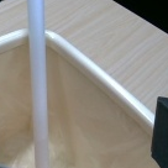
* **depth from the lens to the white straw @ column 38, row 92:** 0.19 m
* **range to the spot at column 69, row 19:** 0.46 m
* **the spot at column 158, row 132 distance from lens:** 0.10 m
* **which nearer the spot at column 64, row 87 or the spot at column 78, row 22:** The spot at column 64, row 87
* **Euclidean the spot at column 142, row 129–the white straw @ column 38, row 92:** 0.08 m
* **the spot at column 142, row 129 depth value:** 0.18 m
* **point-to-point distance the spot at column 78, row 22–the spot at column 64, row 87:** 0.25 m
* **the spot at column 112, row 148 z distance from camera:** 0.22 m
